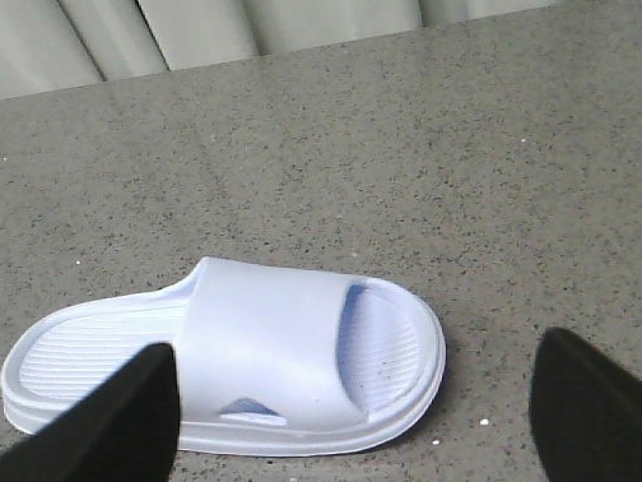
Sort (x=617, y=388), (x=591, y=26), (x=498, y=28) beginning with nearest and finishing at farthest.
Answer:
(x=617, y=388)
(x=591, y=26)
(x=498, y=28)

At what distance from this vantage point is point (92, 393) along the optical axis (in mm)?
97

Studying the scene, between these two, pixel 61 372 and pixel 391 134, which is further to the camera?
pixel 391 134

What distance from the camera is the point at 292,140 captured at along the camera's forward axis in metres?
0.502

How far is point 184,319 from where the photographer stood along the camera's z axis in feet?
0.985

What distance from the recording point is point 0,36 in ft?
2.119

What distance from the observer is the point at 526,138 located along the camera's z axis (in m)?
0.430

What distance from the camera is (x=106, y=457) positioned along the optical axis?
0.086 meters

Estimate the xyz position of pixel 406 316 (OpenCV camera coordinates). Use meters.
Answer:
(0.043, 0.038, 0.312)

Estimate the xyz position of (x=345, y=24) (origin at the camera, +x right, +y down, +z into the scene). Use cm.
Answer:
(2.4, -21.1, 60.1)

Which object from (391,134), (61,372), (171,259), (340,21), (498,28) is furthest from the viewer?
(340,21)

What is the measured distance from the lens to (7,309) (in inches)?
17.30

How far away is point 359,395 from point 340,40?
423 millimetres

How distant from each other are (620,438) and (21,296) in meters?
0.438

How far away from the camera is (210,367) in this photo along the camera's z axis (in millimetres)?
288

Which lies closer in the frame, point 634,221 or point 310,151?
point 634,221

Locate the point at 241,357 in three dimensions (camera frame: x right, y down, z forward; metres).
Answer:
(-0.036, 0.053, 0.290)

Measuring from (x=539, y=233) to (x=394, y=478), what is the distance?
0.167 metres

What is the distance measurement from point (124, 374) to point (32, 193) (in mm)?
492

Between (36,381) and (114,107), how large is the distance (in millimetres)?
346

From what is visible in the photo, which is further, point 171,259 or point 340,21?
point 340,21

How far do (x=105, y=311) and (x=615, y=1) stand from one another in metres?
0.489

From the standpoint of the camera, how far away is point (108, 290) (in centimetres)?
42.7
